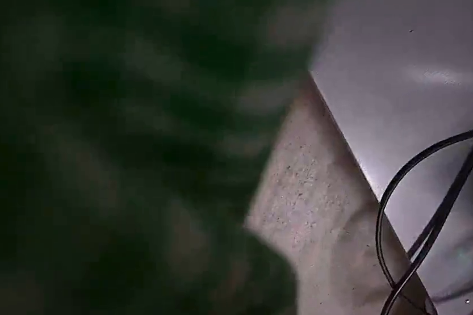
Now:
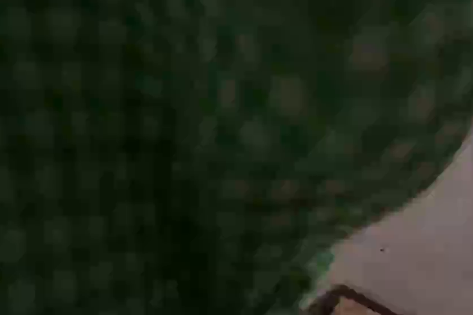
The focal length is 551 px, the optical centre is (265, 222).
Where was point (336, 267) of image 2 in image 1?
out of view
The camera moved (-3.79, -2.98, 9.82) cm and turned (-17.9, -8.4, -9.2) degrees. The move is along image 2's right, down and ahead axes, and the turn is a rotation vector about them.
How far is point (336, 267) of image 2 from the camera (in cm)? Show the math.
In image 1: out of view, so can't triangulate
Depth ≈ 69.4 cm
